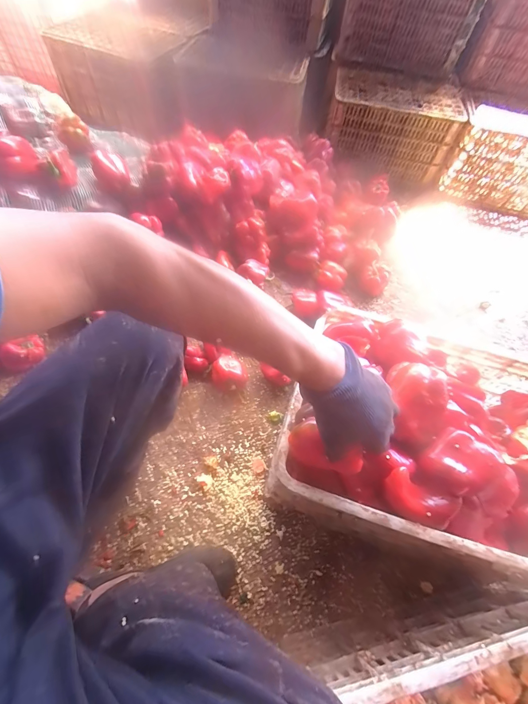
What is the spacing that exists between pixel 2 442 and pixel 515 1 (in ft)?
6.71

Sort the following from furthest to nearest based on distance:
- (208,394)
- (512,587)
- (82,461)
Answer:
(208,394)
(512,587)
(82,461)

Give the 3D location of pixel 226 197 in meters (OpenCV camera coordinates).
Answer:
(-0.118, -0.478, 0.971)

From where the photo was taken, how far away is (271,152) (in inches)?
45.87

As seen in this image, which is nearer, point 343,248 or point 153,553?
point 153,553

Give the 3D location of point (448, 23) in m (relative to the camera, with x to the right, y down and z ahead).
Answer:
(0.729, -1.295, 1.235)

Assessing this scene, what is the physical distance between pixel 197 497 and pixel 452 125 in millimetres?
1538

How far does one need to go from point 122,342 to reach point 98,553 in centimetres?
47.8

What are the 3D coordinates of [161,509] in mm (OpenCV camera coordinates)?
(-213, 327, 651)

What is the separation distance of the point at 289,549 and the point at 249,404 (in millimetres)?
314

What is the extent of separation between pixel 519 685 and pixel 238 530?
1.464 ft

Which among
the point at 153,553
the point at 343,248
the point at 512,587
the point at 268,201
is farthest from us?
the point at 268,201

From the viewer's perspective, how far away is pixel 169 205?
103.3 centimetres

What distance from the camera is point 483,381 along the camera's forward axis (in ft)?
2.09

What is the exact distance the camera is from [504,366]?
1.935 ft

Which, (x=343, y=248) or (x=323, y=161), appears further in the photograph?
(x=323, y=161)

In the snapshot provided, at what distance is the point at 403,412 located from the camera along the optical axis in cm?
43.6

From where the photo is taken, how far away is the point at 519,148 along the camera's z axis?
1.16m

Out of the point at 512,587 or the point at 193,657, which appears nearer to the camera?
the point at 193,657

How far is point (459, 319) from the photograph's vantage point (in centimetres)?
98.7

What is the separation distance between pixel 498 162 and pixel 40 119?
192.4cm

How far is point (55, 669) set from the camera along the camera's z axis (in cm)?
29.5

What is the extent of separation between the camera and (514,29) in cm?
120.4
